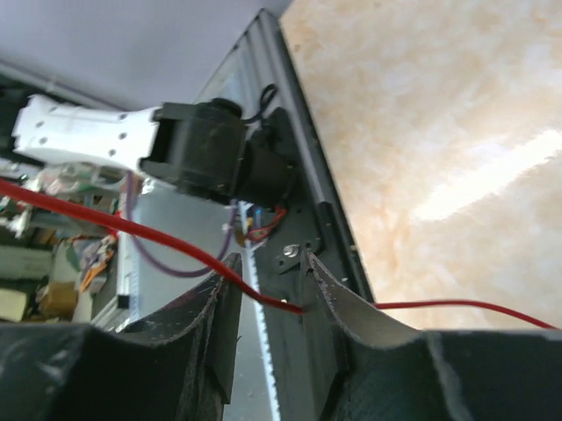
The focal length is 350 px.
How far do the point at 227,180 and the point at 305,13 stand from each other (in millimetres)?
281

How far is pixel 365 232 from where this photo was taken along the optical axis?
30.0cm

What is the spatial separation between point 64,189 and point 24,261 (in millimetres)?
3602

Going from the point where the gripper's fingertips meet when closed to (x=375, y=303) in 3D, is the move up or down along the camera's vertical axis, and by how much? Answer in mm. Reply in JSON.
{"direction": "down", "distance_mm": 53}

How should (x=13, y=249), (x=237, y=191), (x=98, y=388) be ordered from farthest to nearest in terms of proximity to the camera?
(x=13, y=249), (x=237, y=191), (x=98, y=388)

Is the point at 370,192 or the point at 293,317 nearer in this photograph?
the point at 293,317

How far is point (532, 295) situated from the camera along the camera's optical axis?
20.0 cm

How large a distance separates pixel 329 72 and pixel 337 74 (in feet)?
0.05

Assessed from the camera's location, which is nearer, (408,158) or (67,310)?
(408,158)

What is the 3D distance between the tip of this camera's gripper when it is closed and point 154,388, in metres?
0.12

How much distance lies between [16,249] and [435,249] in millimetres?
5941

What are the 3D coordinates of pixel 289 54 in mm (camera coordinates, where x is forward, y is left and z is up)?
(460, -11, 213)

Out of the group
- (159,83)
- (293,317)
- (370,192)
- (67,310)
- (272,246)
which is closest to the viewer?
(293,317)

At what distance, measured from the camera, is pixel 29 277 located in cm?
484.0

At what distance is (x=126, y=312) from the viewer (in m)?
0.68

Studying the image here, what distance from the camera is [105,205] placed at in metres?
2.78

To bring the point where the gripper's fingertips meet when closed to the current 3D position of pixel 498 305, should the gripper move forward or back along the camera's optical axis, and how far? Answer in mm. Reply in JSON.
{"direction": "forward", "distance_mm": 64}

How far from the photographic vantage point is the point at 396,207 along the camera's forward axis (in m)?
0.28

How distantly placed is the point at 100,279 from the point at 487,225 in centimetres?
391.6

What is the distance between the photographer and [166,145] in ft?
1.00

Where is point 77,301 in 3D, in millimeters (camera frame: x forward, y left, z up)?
(4209, 2510, -1086)

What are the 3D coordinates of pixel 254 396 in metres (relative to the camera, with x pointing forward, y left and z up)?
(0.355, 0.028, -0.191)

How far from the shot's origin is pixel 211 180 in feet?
0.95

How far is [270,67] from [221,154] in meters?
0.24

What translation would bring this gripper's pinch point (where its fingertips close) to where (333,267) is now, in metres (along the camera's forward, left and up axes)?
(0.166, -0.051, -0.030)

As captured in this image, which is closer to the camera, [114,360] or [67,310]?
[114,360]

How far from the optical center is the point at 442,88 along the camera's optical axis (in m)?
0.27
